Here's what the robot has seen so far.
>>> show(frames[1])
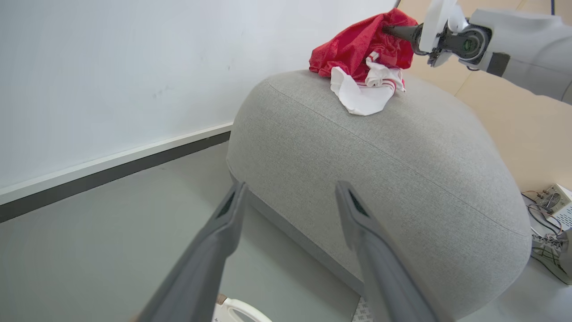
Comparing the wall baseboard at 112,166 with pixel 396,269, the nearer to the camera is pixel 396,269.
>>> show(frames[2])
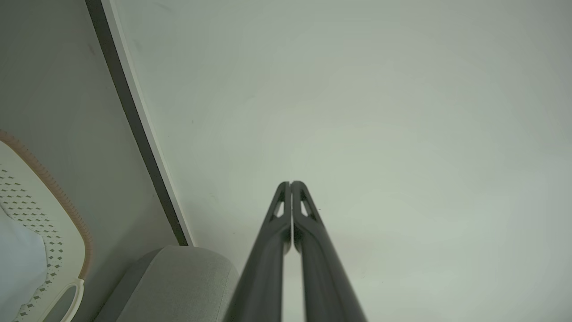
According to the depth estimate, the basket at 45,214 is 13.0 in from the camera.
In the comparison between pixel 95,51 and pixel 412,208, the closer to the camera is pixel 95,51.
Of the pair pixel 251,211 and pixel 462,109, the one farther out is pixel 251,211.
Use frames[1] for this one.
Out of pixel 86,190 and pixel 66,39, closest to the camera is pixel 66,39.
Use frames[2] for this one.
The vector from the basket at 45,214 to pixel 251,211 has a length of 22.3 in.
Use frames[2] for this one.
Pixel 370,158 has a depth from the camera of 26.9 in.
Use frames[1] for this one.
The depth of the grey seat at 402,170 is 12.7 in.
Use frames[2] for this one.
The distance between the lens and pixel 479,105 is 22.6 in.
